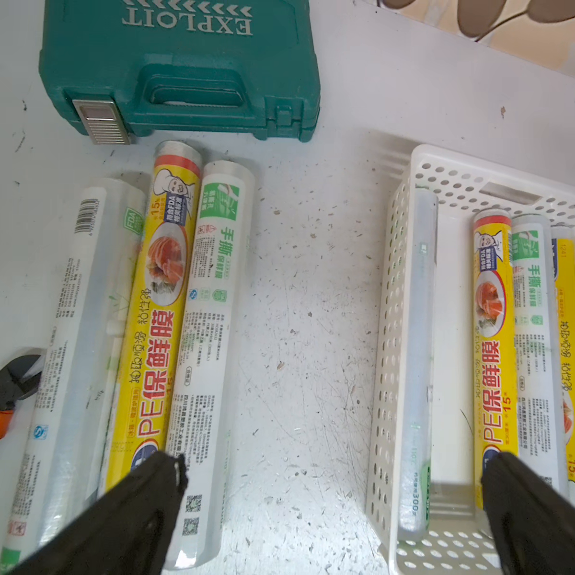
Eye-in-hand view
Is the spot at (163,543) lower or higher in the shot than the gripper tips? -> lower
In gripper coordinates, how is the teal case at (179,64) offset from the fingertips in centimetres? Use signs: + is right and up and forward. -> (-14.4, 12.6, 29.3)
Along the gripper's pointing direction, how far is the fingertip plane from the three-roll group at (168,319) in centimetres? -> 16.3
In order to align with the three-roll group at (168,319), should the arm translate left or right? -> left
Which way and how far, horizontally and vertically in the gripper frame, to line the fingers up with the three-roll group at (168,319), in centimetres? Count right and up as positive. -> (-13.6, -5.4)
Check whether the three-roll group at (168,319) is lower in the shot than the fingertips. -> no
